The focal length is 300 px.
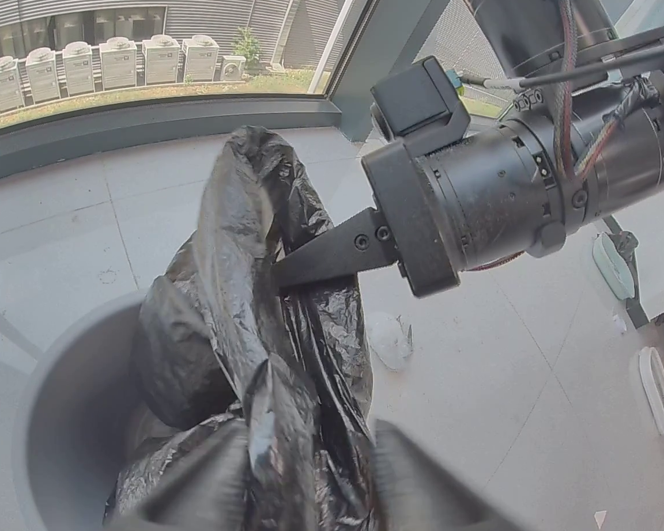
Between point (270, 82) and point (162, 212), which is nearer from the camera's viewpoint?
point (162, 212)

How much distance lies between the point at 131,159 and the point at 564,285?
1.46 metres

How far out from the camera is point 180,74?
543mm

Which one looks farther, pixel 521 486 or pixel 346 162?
pixel 346 162

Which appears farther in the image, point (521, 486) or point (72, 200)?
point (521, 486)

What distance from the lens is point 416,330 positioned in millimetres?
587

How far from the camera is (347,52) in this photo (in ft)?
2.41

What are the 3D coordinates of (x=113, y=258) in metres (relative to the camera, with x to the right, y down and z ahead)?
(-0.345, -0.013, 0.403)

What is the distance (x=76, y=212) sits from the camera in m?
0.41

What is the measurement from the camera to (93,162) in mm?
470

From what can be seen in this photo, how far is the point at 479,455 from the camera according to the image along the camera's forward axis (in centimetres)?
49.1

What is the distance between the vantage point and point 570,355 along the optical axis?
80.8cm

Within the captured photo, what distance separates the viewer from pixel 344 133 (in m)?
0.86

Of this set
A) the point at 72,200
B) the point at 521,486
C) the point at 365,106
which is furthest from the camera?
the point at 365,106

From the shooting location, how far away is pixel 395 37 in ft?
2.05

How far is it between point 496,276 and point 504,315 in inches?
5.03

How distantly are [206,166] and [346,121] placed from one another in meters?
0.46

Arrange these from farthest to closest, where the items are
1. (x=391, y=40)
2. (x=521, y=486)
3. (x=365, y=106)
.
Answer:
(x=365, y=106), (x=391, y=40), (x=521, y=486)

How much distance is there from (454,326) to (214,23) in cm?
83.2

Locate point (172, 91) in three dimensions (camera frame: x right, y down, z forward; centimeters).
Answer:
(-35.5, -39.9, 56.6)

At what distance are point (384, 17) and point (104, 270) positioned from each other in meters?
0.83

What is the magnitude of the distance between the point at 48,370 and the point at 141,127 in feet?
1.82

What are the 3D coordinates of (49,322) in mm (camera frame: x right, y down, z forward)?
(-397, 80, 312)
